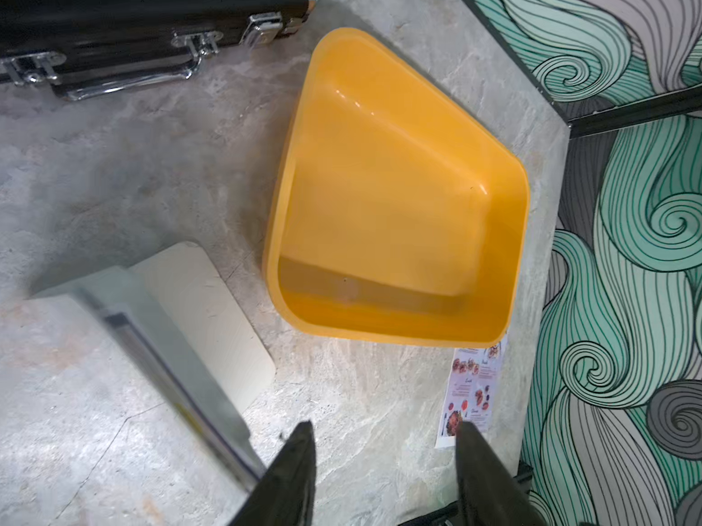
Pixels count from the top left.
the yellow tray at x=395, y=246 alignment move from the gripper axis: right: 1.3 cm and down: 7.1 cm
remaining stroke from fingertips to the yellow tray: 28.8 cm
